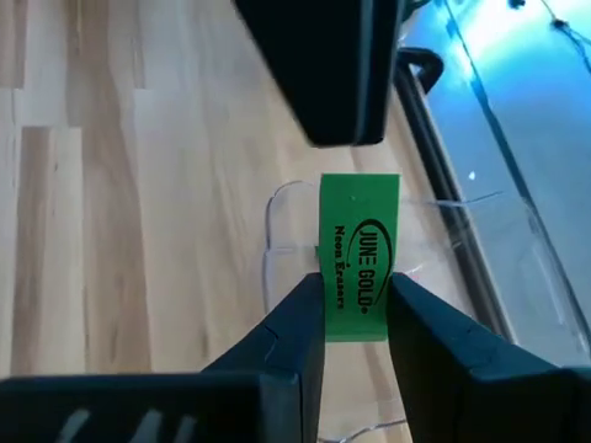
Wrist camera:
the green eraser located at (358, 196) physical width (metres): 0.018
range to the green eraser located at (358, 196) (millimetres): 95
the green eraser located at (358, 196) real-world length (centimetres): 4.4
